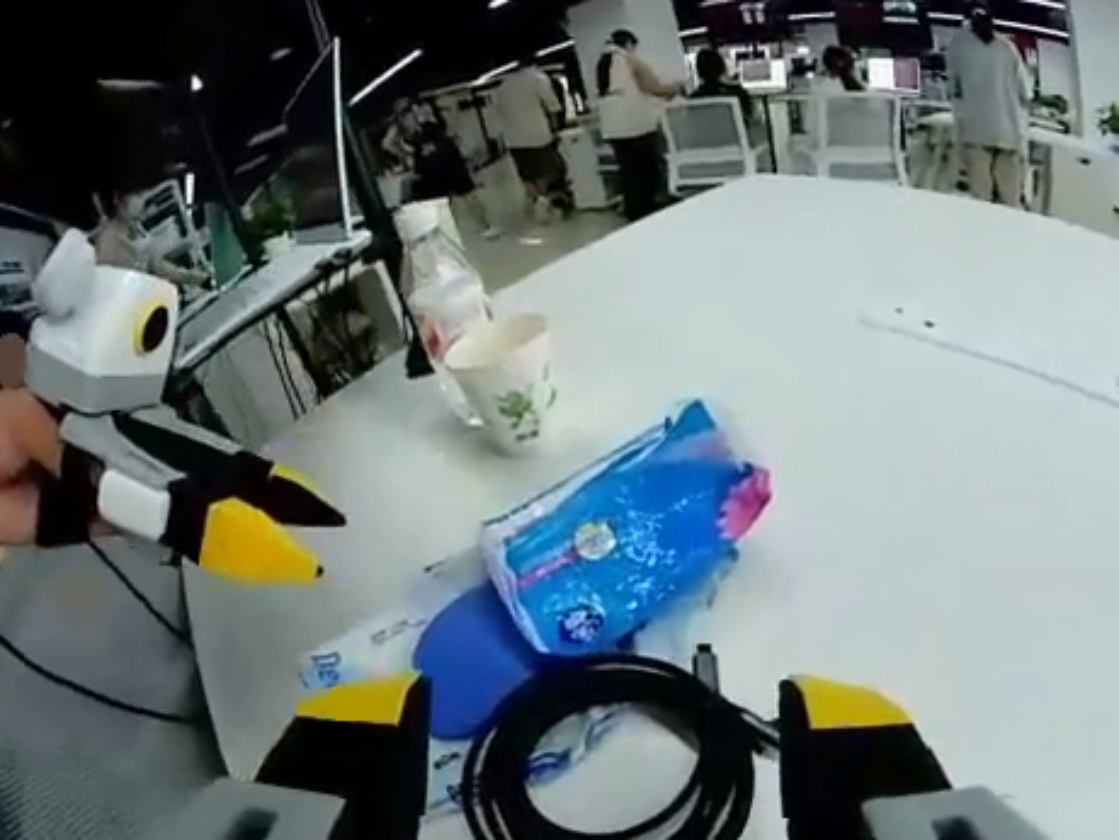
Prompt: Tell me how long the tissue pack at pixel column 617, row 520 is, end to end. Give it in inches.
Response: 5.2in

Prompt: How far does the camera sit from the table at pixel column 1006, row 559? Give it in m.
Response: 0.196m

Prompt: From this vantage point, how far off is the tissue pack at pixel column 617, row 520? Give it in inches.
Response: 9.6in

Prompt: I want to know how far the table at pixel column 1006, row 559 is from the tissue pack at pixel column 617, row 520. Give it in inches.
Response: 8.2in

